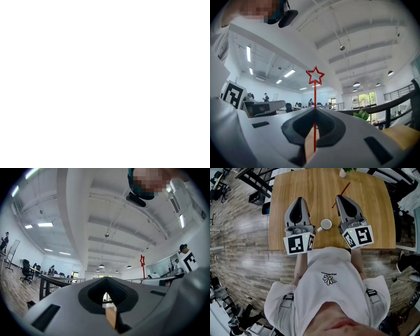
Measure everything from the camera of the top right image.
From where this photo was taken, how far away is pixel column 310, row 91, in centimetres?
623.1cm
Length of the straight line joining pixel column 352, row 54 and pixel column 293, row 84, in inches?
260.0in
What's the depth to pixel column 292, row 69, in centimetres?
270.5cm
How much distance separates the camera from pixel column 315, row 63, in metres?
1.899m
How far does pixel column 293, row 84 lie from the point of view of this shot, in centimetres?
635.5cm
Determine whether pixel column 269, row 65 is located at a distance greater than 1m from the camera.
yep
